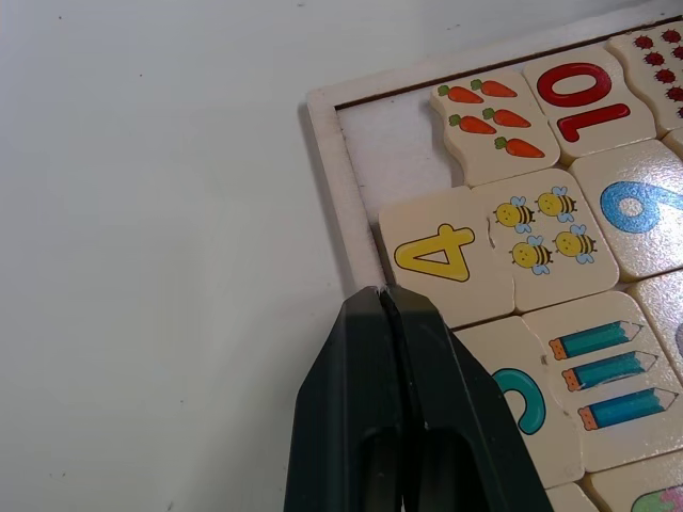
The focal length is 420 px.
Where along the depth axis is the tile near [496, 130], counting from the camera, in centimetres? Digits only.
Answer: 11.9
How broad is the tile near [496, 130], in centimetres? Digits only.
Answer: 2.9
